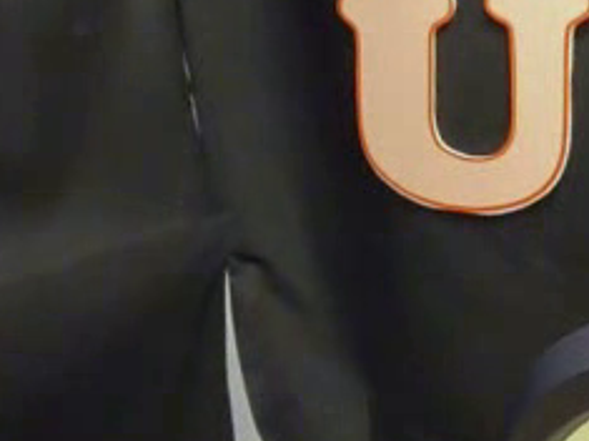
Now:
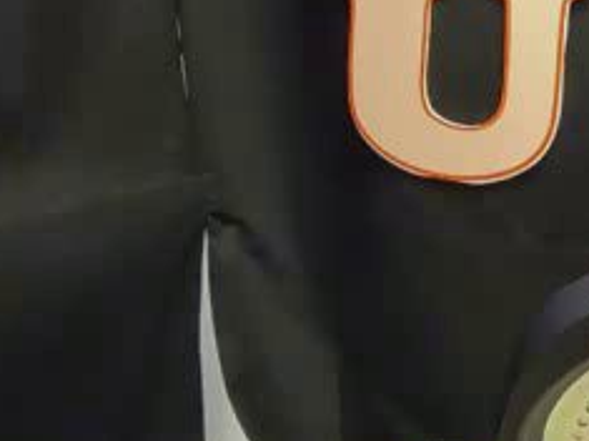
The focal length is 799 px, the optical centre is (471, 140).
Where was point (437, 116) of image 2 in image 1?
[448, 149]
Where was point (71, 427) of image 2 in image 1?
out of view
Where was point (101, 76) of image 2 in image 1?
[111, 123]
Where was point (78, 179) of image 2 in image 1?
[94, 226]
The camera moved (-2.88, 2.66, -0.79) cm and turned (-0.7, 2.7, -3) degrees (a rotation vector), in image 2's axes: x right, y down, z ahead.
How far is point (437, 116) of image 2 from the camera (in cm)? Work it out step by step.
In image 1: (448, 149)
Lens distortion: small
With the camera's turn undone = (448, 149) rotated by (0.7, -2.7, 3) degrees = (410, 137)
Shift in x = 410 − 437 = -27 px
Pixels from centre = 410 − 471 = -61 px
Depth = (focal length × move right − pixels from centre × move ahead) ÷ shift = (799 × (-2.88) − (-61) × (-0.79)) ÷ (-27) = (-2301.12 − 48.19) ÷ (-27) = -2349.31 ÷ (-27) = 87.0 cm
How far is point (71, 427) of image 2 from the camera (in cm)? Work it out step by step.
In image 1: out of view, so can't triangulate
Depth ≈ 74.0 cm
